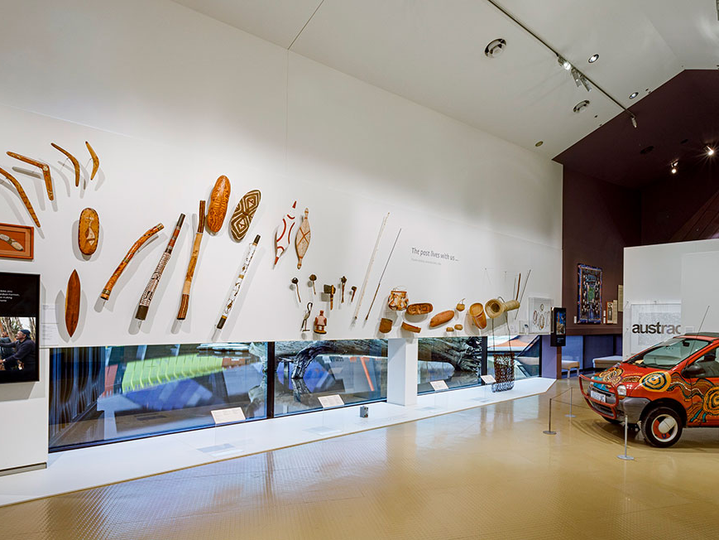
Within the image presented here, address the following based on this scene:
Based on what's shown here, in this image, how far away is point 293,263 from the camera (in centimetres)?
601

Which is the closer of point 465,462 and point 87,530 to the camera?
point 87,530

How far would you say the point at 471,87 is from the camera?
301 inches

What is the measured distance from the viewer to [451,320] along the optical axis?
7.96m

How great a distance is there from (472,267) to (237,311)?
4301mm

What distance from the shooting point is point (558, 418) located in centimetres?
692

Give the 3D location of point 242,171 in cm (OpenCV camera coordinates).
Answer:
(-125, -105, 562)

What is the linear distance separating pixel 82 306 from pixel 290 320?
6.90 feet

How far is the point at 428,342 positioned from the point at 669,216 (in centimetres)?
733

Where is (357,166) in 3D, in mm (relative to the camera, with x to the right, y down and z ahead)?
(-19, -1403, 6964)

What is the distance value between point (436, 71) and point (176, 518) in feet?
20.2

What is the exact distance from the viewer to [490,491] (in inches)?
157

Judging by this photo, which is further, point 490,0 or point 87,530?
point 490,0

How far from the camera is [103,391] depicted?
5179mm

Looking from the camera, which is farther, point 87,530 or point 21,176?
point 21,176

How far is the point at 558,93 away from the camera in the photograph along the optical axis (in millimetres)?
8349

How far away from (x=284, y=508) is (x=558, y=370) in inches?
351

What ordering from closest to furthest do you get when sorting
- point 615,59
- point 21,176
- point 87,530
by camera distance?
point 87,530 < point 21,176 < point 615,59

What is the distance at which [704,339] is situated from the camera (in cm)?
547

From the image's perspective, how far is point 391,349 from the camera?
7.39 m

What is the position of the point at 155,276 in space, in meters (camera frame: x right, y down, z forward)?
(-1.89, 0.06, 4.94)

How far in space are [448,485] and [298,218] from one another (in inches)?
132

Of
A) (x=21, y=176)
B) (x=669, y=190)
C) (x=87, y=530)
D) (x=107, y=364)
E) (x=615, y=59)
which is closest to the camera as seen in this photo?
(x=87, y=530)
